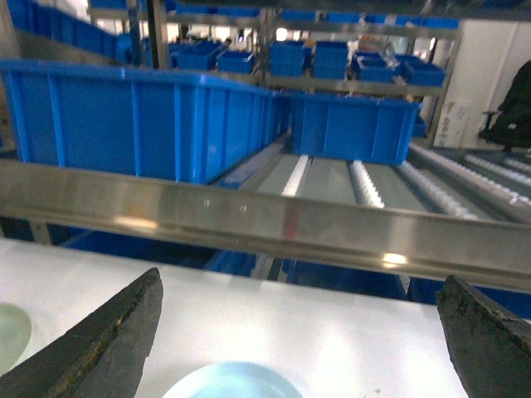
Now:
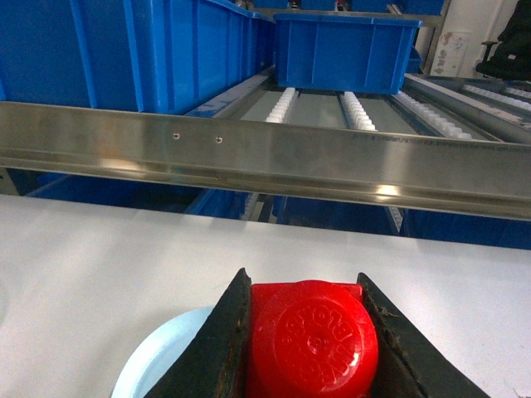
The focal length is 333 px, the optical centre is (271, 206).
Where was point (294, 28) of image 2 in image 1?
[308, 106]
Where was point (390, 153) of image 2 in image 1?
[394, 226]
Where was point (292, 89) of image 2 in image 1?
[306, 156]
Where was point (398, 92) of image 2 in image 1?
[403, 163]
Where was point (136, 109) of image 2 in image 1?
[174, 177]
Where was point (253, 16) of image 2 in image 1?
[273, 95]
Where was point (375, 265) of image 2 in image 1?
[382, 328]
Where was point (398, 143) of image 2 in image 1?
[401, 218]
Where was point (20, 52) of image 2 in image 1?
[84, 131]
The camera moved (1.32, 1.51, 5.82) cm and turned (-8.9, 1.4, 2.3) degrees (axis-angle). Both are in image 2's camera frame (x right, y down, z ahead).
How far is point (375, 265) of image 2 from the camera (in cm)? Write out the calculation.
Same point in image 1: (382, 328)
Lens distortion: small
Without the rotation = (382, 328) rotated by (8.9, -1.4, -2.3) degrees = (372, 267)
Parallax in x = 372 - 375 = -3 px, too small to triangulate
Depth: about 47.6 cm
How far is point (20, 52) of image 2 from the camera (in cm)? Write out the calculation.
Same point in image 1: (84, 131)
Lens distortion: small
Without the rotation = (84, 131) rotated by (8.9, -1.4, -2.3) degrees = (60, 81)
Parallax in x = 60 - 20 = 40 px
Pixels from centre = 60 - 271 = -211 px
Depth = (focal length * move right - pixels from centre * move ahead) / parallax = (333 * 1.32 - (-211) * 5.82) / 40 = (439.56 - (-1228.02)) / 40 = 1667.58 / 40 = 41.7 cm
